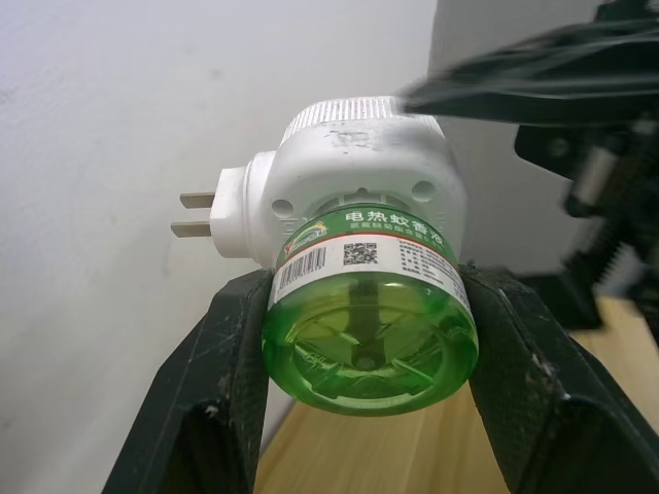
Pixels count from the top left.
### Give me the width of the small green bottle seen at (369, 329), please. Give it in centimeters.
About 3.7 centimeters.

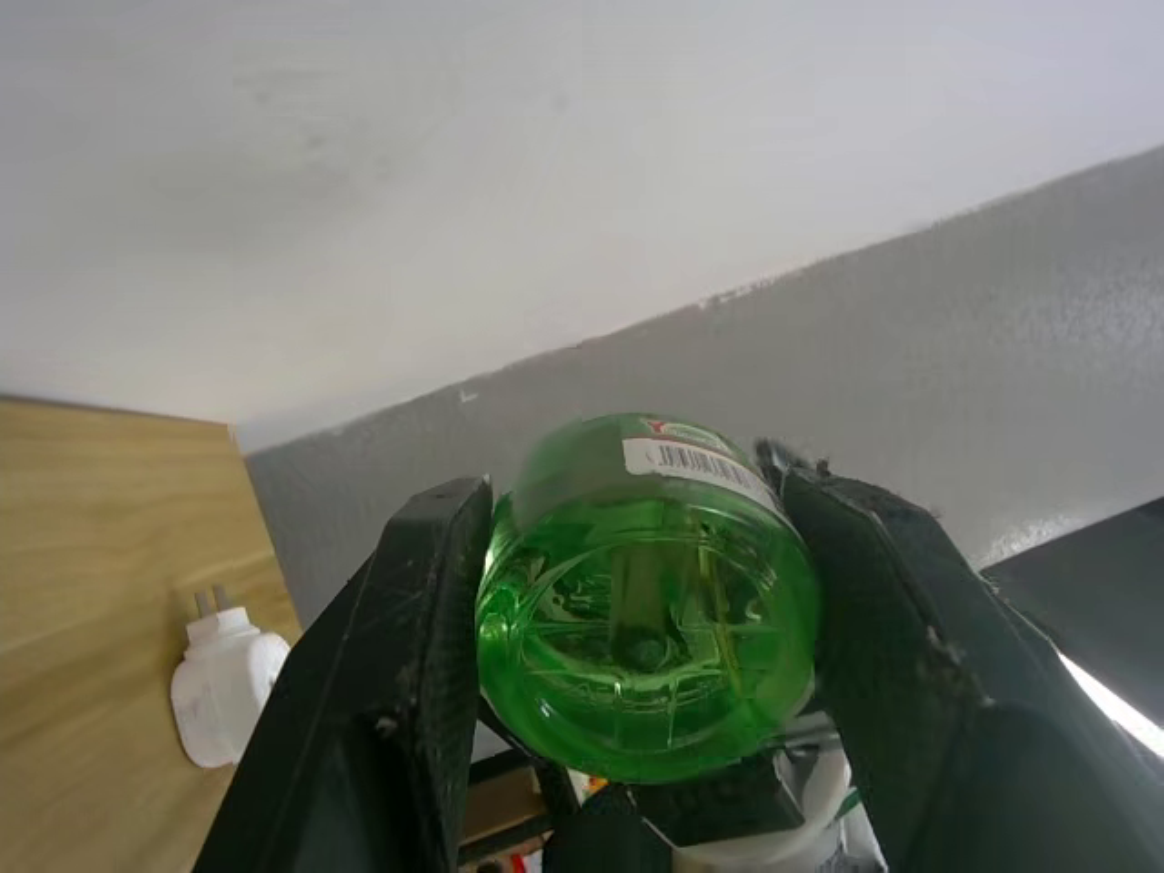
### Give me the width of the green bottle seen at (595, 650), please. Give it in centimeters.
About 3.9 centimeters.

